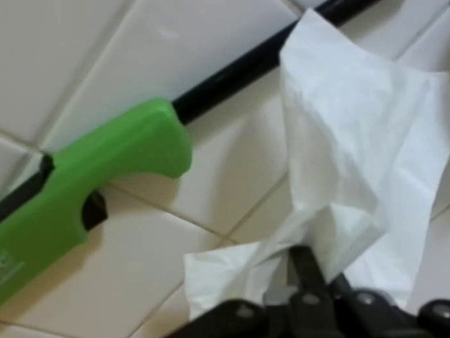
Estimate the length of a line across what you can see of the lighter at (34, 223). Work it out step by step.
Real span: about 3.6 cm
Endpoints: (10, 191), (61, 257)
Span in the image = sqrt((61 - 10)^2 + (257 - 191)^2) = 83 px
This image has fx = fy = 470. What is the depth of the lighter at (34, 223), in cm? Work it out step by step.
Distance = focal length * real span / span in the image = 470 * 3.6 / 83 = 20.4 cm
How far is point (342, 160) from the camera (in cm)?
15.3
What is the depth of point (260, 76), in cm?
20.1
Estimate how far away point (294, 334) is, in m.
0.105
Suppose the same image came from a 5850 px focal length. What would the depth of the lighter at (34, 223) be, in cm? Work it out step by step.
Distance = focal length * real span / span in the image = 5850 * 3.6 / 83 = 253.7 cm
